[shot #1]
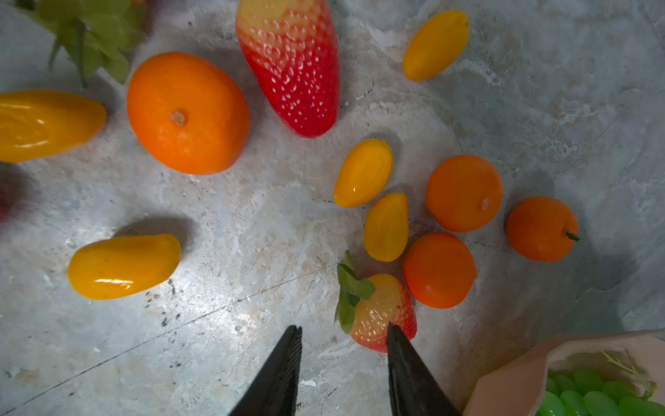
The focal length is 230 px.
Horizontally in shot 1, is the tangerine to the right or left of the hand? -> left
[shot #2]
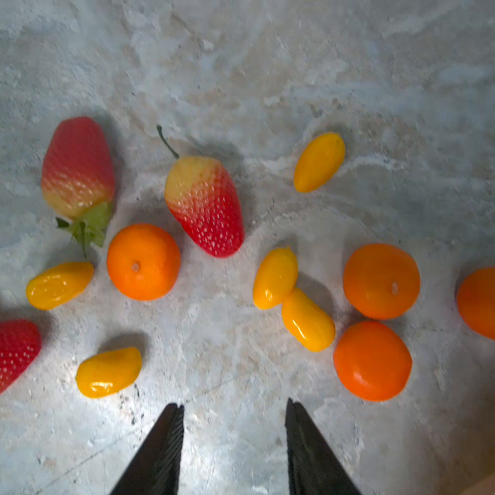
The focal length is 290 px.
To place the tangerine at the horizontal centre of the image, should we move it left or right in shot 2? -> right
